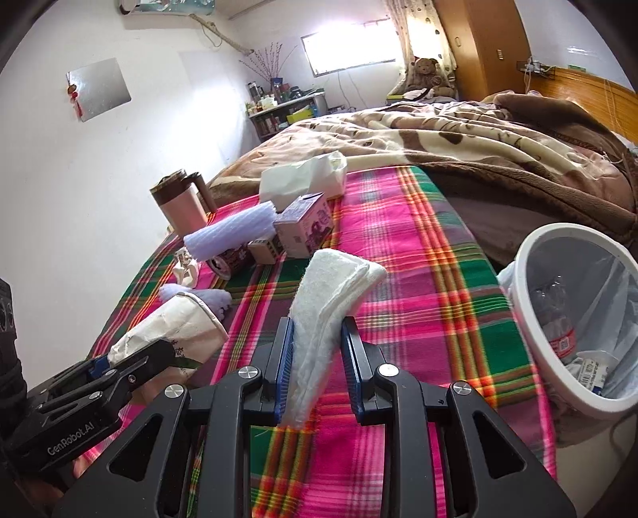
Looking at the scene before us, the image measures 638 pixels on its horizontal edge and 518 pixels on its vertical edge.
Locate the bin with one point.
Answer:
(530, 319)

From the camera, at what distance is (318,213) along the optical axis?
0.289 meters

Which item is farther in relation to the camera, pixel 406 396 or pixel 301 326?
pixel 301 326

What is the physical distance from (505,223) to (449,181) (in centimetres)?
15.9

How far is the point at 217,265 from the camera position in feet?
0.989

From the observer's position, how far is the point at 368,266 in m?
0.123

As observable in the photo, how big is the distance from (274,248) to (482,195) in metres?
0.423

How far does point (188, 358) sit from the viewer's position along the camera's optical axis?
141mm

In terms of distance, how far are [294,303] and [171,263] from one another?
37.0 cm

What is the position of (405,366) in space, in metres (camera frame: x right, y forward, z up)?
(0.067, 0.157, -0.073)

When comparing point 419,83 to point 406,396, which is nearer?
point 406,396

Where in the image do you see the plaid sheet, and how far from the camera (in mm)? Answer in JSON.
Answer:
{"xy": [419, 299], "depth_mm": 198}

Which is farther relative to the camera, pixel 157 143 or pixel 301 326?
pixel 157 143

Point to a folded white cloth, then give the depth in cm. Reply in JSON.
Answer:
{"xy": [327, 319], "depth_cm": 11.4}

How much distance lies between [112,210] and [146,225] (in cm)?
25.3

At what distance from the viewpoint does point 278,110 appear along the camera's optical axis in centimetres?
215.0

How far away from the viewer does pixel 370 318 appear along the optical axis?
201mm

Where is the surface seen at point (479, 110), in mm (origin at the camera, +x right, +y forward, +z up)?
(739, 738, 684)

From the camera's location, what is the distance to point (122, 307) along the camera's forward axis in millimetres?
349

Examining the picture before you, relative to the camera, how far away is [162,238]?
128.8 cm
